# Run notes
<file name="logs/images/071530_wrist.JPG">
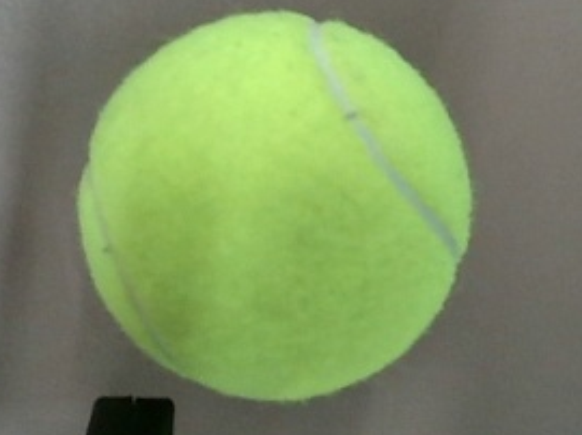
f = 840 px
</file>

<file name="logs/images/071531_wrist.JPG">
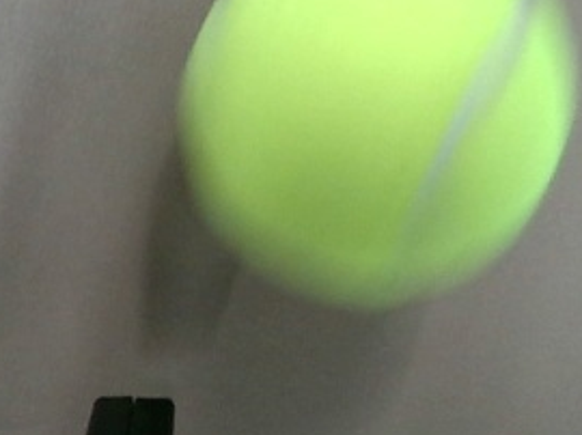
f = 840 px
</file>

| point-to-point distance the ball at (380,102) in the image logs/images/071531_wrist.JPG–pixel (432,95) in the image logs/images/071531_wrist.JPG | 8mm |
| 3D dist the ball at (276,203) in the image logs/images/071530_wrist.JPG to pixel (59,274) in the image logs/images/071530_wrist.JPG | 60mm |
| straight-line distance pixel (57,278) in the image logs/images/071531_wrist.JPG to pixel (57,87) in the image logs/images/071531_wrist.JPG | 38mm |
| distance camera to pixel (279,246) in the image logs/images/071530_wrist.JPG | 116mm |
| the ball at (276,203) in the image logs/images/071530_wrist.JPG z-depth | 115mm |
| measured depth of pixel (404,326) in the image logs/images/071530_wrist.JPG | 128mm |
